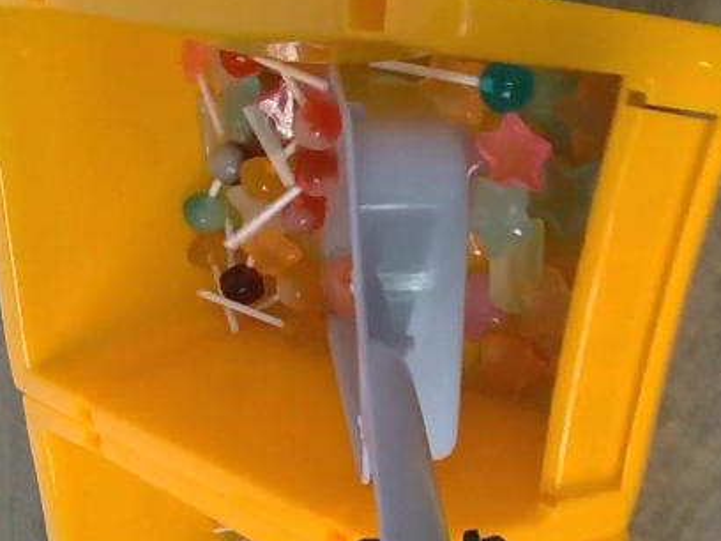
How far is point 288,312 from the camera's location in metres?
0.242

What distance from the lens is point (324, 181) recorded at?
209 mm

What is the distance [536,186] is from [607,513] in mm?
83

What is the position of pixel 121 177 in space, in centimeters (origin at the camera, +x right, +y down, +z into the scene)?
(-7.5, -2.9, 22.7)

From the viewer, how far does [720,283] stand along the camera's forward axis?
169 mm

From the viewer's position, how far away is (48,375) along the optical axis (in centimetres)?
21.8

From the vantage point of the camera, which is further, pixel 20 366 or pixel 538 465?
pixel 20 366

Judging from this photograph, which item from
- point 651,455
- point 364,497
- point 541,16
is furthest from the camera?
point 651,455

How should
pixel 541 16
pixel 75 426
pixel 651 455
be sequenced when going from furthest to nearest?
pixel 75 426, pixel 651 455, pixel 541 16

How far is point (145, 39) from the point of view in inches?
8.75

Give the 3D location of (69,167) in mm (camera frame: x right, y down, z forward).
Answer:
(-85, -30, 213)

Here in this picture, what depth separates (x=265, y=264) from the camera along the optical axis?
23.6 cm

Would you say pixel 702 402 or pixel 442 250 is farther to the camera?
pixel 702 402

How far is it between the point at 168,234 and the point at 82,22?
0.228 ft

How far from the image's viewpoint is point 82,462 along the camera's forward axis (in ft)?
0.771

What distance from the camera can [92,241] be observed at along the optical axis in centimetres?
22.4

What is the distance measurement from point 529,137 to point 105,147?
0.129 m

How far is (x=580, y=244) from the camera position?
0.585 ft

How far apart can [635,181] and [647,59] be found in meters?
0.022

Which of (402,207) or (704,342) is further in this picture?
(704,342)

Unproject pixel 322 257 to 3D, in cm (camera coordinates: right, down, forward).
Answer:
(-1.2, -0.4, 22.3)

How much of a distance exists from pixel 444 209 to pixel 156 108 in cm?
12.6
